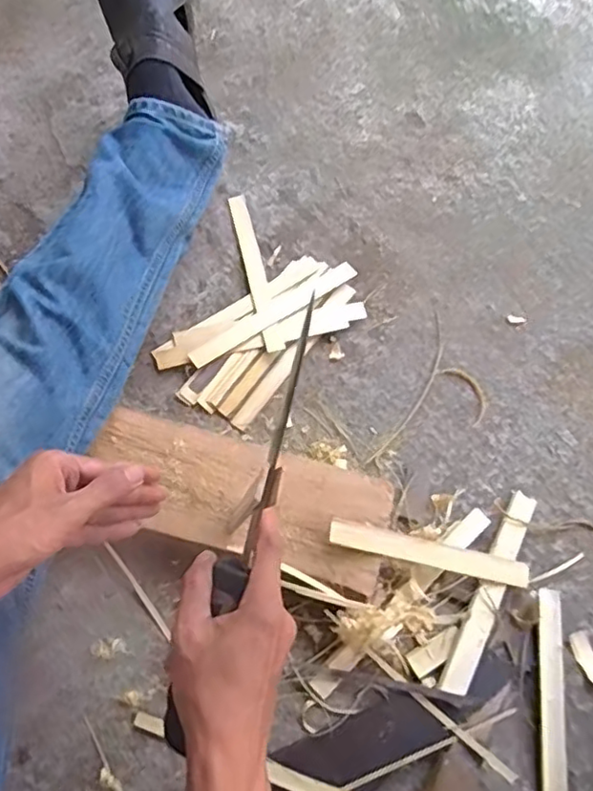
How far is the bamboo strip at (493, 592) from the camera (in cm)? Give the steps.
Edge pixels: (527, 497), (450, 693)
Actual size ≈ 21.5 cm
Apparent size = sqrt((527 - 450)^2 + (693 - 497)^2) = 211 px
Focal length ≈ 610 px
Depth = focal length * actual size / apparent size = 610 * 21.5 / 211 = 62.2 cm
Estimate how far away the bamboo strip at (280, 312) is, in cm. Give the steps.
Edge pixels: (190, 361), (351, 265)
Actual size ≈ 22.0 cm
Apparent size = sqrt((351 - 190)^2 + (361 - 265)^2) = 187 px
Depth = focal length * actual size / apparent size = 610 * 22.0 / 187 = 71.8 cm
